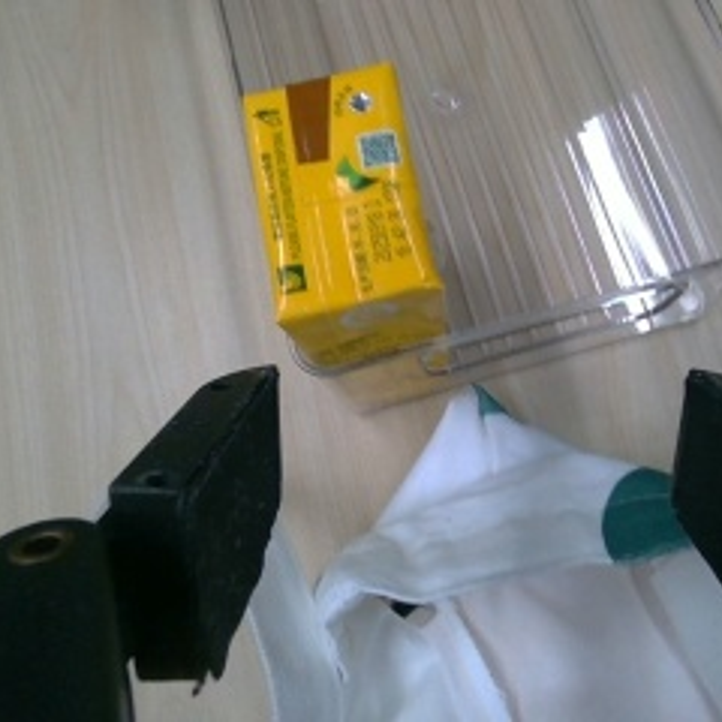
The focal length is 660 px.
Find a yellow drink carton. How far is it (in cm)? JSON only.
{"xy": [359, 299], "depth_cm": 15.3}
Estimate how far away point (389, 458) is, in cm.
25.4
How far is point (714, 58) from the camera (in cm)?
28.9
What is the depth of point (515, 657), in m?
0.212
